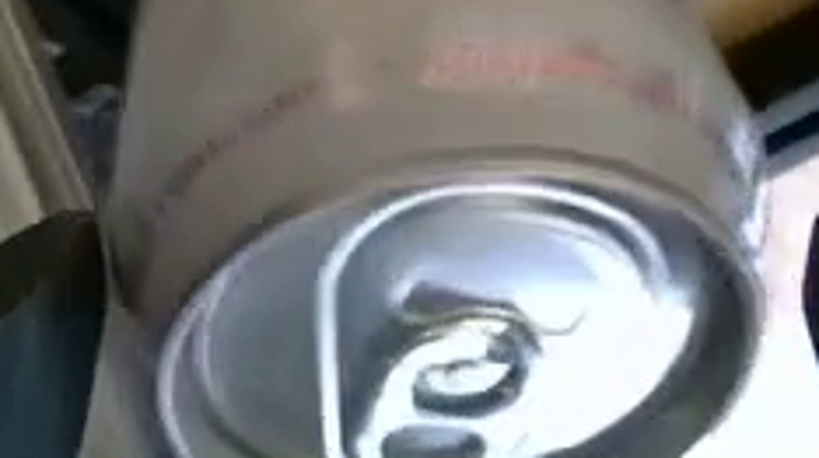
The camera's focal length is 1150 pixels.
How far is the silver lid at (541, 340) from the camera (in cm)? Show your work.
Physical span ≈ 5.6 cm
Edge pixels: (165, 415), (752, 298)
Span in the image = √((752 - 165)² + (415 - 298)²) = 599 px
Depth = focal length · physical span / span in the image = 1150 · 5.6 / 599 = 10.8 cm
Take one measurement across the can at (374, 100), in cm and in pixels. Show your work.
Physical span ≈ 6.0 cm
Edge pixels: (116, 178), (689, 7)
Span in the image = √((689 - 116)² + (178 - 7)²) = 598 px
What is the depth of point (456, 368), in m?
0.110
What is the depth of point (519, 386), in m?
0.114
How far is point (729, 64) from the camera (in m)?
0.235
